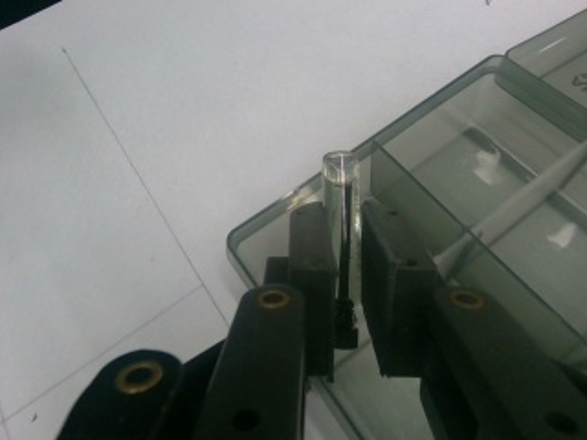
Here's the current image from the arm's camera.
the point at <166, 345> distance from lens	16.2 centimetres
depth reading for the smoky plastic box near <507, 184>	17.2 centimetres
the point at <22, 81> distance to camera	24.9 centimetres
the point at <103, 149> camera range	21.4 centimetres
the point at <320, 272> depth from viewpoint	7.6 centimetres
